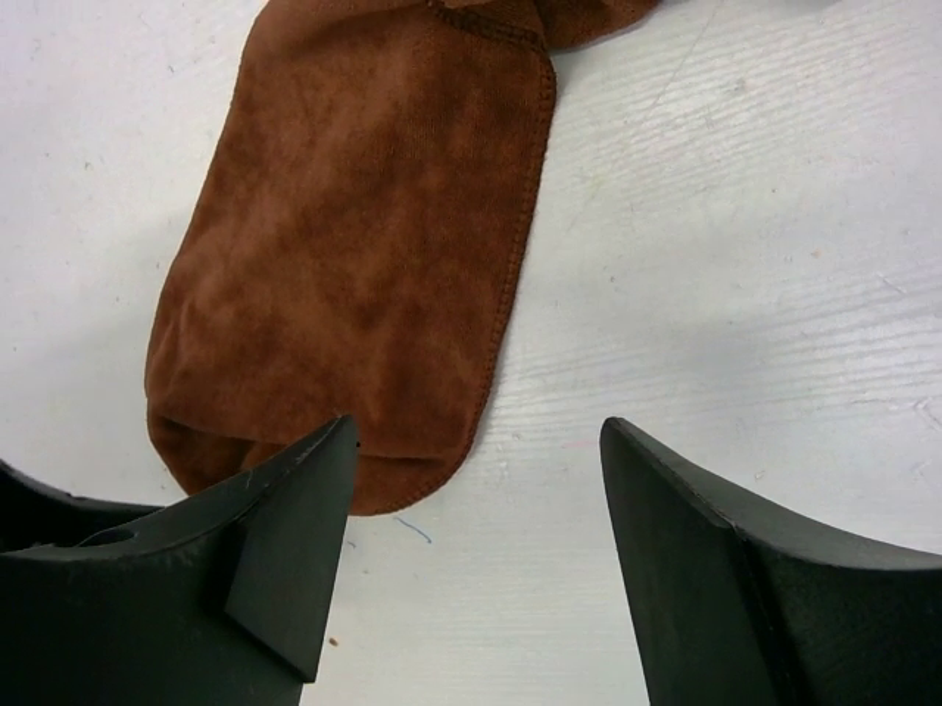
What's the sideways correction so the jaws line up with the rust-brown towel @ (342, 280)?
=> 6.5 centimeters left.
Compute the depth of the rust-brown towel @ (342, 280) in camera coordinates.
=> 27.4 centimeters.
